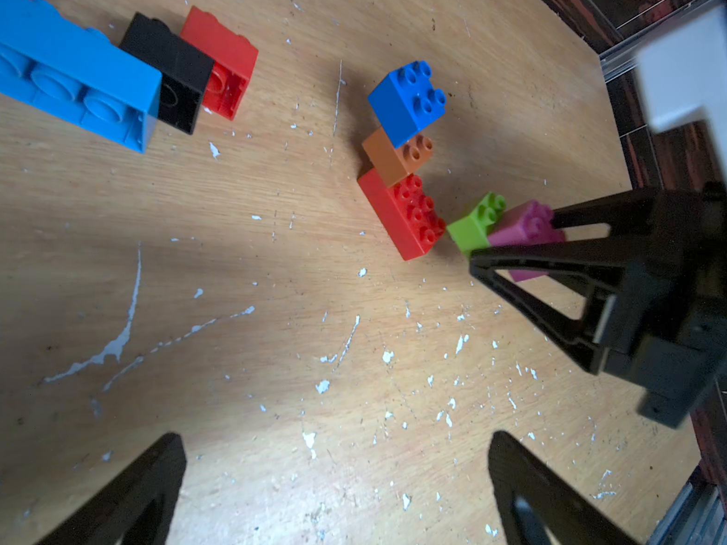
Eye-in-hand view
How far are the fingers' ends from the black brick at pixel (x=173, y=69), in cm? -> approx. 14.8 centimetres
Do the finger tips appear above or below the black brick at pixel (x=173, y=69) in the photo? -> below
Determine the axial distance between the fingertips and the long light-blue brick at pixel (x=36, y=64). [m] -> approx. 0.069 metres
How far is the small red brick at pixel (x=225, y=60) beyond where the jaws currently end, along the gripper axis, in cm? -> approx. 10.8 centimetres
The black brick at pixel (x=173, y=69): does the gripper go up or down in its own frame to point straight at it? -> up
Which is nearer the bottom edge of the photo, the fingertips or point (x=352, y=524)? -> point (x=352, y=524)
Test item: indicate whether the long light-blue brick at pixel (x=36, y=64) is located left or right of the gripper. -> left
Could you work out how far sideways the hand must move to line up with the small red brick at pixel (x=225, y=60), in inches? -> left 1.9 inches
